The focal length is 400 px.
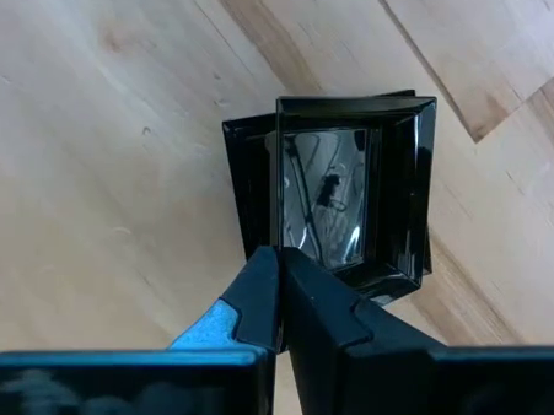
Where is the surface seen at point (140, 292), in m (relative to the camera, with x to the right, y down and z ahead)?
(-0.048, 0.030, 0.137)

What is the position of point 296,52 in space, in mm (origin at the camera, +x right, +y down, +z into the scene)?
(6, -52, 134)

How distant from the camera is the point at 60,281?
0.13 meters

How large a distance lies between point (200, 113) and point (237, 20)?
0.107 feet

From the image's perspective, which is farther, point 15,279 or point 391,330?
point 15,279

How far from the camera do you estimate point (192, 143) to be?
0.433ft

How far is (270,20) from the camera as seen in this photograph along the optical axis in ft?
0.43

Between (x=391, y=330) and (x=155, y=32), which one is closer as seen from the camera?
(x=391, y=330)

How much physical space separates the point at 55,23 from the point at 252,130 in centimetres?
6.9

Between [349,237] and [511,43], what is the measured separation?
9.4cm

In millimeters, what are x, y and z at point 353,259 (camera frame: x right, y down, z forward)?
(26, 18, 140)

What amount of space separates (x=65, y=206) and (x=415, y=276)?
11.8 cm

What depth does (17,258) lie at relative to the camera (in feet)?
0.41

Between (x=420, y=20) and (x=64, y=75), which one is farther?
(x=420, y=20)

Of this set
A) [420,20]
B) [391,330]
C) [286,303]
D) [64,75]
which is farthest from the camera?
[420,20]

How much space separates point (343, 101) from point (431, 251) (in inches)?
2.94

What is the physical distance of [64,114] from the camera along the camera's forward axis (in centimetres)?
12.2

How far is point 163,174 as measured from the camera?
13.2 cm

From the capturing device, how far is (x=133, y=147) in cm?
12.8

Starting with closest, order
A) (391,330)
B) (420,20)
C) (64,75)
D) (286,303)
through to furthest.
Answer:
1. (391,330)
2. (286,303)
3. (64,75)
4. (420,20)

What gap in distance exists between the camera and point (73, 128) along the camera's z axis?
124 millimetres

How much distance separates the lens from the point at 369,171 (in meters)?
0.14

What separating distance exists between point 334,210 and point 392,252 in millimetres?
25
